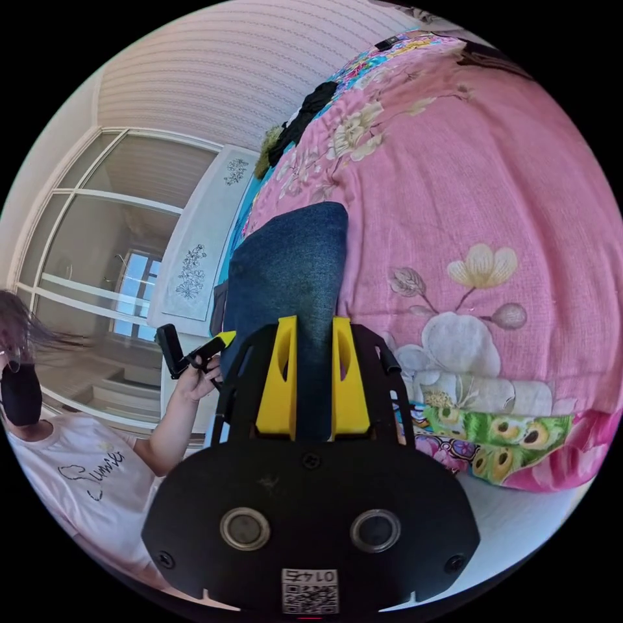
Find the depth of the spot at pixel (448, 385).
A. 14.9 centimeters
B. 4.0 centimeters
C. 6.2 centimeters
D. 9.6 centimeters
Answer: D
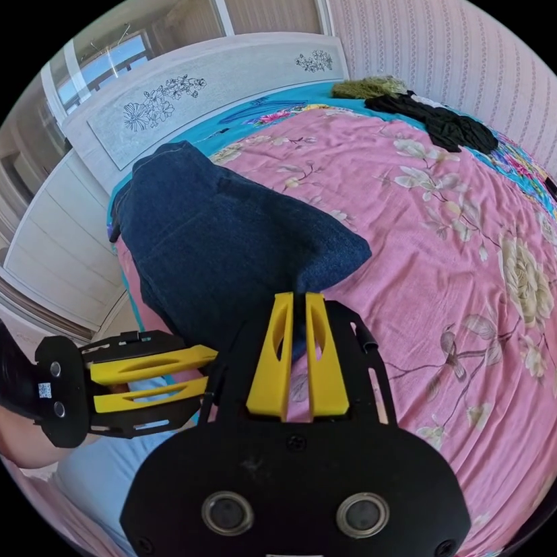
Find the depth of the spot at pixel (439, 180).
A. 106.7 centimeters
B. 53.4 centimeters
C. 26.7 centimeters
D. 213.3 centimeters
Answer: C
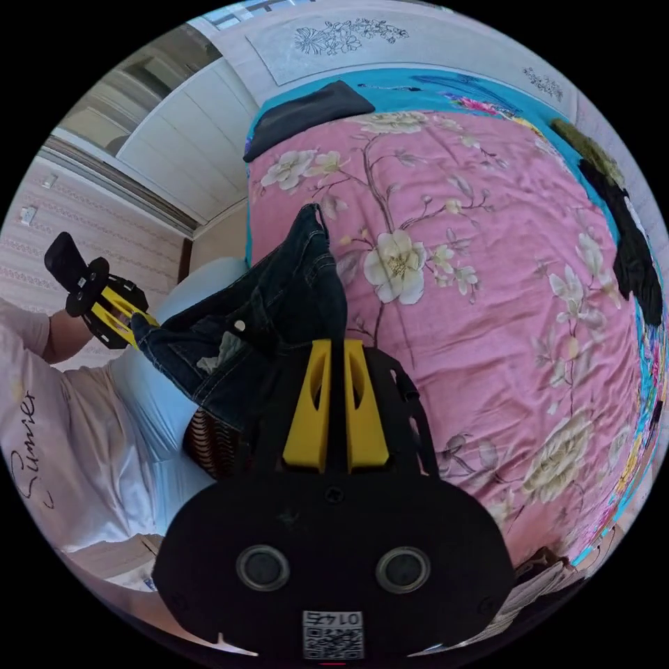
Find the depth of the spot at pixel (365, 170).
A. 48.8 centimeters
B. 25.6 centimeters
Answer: B
